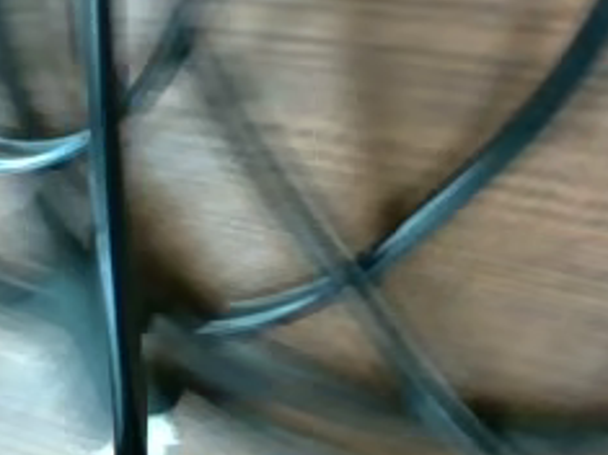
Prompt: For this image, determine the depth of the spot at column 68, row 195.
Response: 11.3 cm.

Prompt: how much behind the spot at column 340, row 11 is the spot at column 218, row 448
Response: 3.2 cm.

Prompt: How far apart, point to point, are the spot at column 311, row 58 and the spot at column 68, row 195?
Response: 4.0 cm.

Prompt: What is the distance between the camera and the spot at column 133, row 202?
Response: 11.2 cm.

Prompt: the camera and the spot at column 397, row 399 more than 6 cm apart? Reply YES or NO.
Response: YES.

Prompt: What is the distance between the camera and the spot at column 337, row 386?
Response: 11.6 cm.

